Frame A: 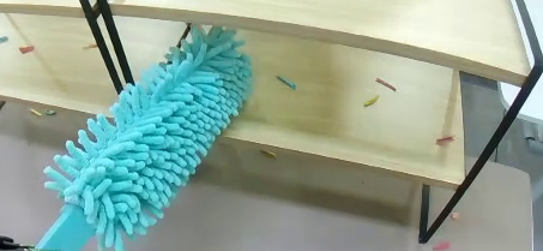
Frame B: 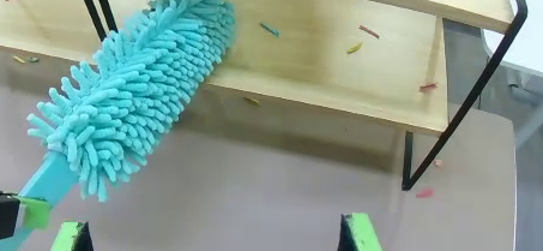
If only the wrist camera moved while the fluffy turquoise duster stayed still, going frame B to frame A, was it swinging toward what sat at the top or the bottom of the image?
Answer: the top
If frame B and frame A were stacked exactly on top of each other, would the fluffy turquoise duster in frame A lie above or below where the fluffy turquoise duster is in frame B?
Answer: below
